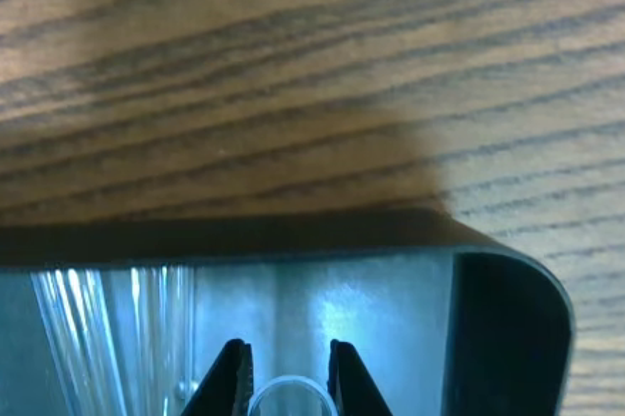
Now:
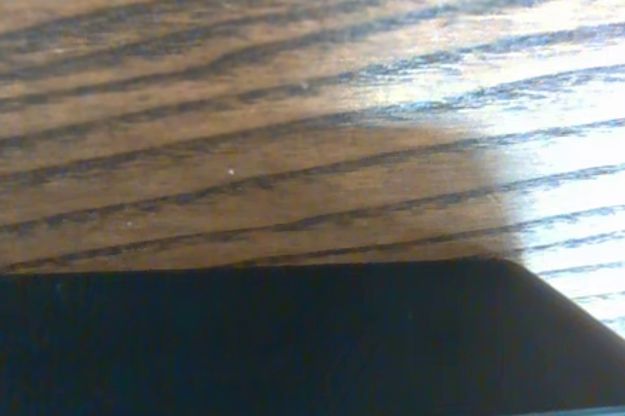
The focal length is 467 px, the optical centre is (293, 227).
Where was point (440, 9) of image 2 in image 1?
[353, 35]
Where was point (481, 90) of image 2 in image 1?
[392, 88]
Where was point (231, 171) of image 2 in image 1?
[222, 152]
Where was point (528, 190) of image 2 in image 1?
[443, 162]
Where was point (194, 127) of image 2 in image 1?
[197, 120]
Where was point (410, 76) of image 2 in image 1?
[339, 80]
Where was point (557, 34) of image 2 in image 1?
[438, 47]
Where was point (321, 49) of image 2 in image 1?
[276, 65]
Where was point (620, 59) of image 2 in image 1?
[489, 62]
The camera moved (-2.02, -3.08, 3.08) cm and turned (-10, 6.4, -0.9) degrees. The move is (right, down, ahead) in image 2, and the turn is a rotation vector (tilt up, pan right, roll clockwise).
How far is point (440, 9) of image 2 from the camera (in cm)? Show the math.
Same point in image 1: (353, 35)
Lens distortion: small
Corrected for the turn = (353, 35) rotated by (10, -6.4, 0.9) degrees = (307, -66)
Shift in x = 307 - 440 = -133 px
Pixels from centre = 307 - 293 = 14 px
Depth = (focal length · move right - pixels from centre · move ahead) / shift = (467 · (-2.02) - 14 · 3.08) / (-133) = (-943.34 - 43.12) / (-133) = -986.46 / (-133) = 7.4 cm
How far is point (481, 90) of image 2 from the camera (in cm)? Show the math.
Same point in image 1: (392, 88)
Lens distortion: small
Corrected for the turn = (392, 88) rotated by (10, -6.4, 0.9) degrees = (346, -2)
Shift in x = 346 - 481 = -135 px
Pixels from centre = 346 - 293 = 53 px
Depth = (focal length · move right - pixels from centre · move ahead) / shift = (467 · (-2.02) - 53 · 3.08) / (-135) = (-943.34 - 163.24) / (-135) = -1106.58 / (-135) = 8.2 cm
